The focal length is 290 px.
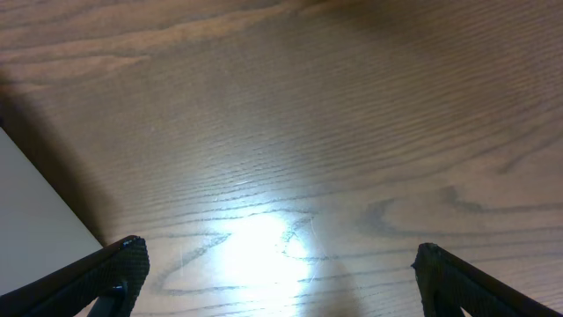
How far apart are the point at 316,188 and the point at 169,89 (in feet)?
0.539

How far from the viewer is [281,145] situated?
0.266 meters

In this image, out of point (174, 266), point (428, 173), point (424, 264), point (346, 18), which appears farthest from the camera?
point (174, 266)

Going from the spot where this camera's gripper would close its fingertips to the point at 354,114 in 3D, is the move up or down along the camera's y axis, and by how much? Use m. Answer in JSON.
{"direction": "up", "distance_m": 0.073}

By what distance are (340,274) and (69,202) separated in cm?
28.5

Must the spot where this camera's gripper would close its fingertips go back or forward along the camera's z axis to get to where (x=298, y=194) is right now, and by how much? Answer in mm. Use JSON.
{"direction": "forward", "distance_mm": 180}

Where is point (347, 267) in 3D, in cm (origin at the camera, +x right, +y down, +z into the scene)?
(6.9, 11.1, 28.7)

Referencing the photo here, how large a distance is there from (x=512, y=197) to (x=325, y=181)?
0.175 m

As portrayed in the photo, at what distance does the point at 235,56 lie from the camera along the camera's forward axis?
0.251 metres

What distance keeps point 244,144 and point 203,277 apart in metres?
0.149

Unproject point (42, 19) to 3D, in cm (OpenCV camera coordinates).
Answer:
(-21.0, -12.2, 25.2)

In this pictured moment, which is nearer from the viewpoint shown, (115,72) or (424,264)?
(424,264)

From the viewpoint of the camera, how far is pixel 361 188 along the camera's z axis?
270mm

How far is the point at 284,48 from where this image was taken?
24.8 centimetres

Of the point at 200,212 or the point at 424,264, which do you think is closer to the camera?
the point at 424,264

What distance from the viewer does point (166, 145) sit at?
0.888ft

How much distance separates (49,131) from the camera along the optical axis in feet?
0.896

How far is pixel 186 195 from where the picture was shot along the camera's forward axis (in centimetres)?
28.0

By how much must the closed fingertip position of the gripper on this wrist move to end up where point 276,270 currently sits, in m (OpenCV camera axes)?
(-0.002, 0.081, 0.197)

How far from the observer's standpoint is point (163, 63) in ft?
0.838

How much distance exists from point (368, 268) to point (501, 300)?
0.800 ft

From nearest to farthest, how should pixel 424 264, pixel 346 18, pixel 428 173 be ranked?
pixel 424 264 → pixel 346 18 → pixel 428 173

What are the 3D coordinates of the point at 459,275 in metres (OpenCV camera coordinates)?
(0.047, 0.030, 0.073)

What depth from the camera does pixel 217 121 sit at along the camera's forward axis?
0.264 m

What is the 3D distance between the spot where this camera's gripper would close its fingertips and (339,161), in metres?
0.183

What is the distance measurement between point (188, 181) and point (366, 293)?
213mm

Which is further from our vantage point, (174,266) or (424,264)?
(174,266)
